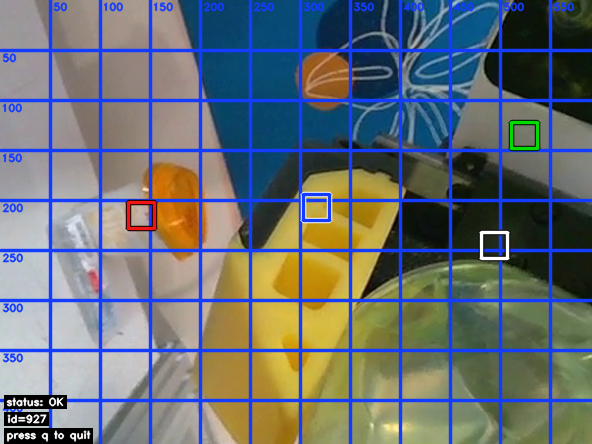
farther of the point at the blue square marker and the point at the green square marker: The point at the green square marker.
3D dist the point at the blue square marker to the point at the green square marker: 63 millimeters.
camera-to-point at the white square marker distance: 150 millimeters.
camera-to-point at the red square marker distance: 555 millimeters.
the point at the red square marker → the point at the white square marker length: 449 millimeters.
